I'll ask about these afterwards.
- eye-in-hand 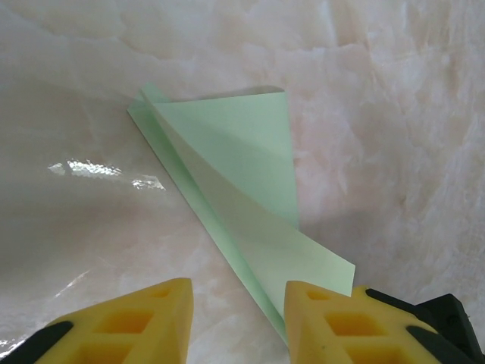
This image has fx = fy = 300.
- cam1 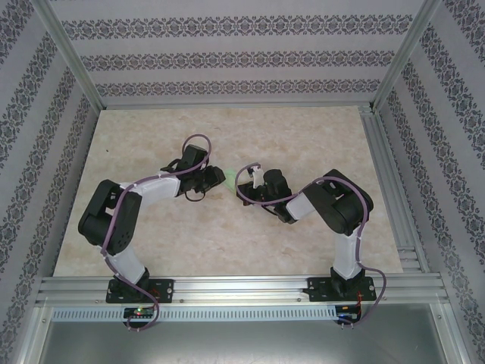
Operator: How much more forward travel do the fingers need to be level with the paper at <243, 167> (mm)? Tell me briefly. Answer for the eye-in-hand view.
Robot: Close to 63 mm.
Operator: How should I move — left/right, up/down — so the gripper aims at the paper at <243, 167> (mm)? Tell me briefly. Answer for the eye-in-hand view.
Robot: Approximately 1 mm to the right and 17 mm up.
